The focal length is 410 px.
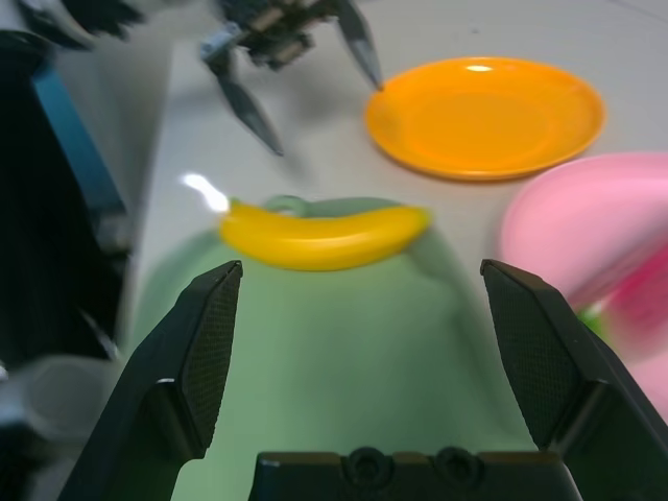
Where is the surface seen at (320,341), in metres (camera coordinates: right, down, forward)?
(-0.004, 0.052, 0.235)

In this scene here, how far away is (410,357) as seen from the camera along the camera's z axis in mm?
218

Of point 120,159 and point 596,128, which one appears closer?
point 596,128

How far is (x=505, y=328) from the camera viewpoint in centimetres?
11.2

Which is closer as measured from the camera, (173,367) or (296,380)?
(173,367)

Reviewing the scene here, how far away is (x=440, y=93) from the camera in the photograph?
1.331 feet

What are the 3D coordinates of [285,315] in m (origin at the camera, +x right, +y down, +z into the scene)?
(-0.026, 0.040, 0.251)

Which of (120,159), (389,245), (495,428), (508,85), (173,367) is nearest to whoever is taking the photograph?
(173,367)

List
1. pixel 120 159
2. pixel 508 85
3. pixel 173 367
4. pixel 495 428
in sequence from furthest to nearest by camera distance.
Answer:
pixel 120 159 → pixel 508 85 → pixel 495 428 → pixel 173 367

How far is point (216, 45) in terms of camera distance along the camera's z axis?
316mm

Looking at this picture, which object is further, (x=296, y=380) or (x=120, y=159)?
(x=120, y=159)

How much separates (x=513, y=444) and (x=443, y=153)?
0.232 m

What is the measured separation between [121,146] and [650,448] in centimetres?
123.6

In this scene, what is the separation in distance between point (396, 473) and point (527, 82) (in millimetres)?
413

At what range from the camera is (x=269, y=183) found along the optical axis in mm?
353

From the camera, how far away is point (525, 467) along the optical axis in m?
0.063

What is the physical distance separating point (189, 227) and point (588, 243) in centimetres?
28.0

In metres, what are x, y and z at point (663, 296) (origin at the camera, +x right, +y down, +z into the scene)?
(0.174, 0.024, 0.212)

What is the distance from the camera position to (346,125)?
399mm

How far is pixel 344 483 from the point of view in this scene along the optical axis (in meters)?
0.061

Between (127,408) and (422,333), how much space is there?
0.585ft

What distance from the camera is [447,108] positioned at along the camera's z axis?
0.388 meters

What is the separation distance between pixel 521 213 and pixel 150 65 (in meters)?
0.952
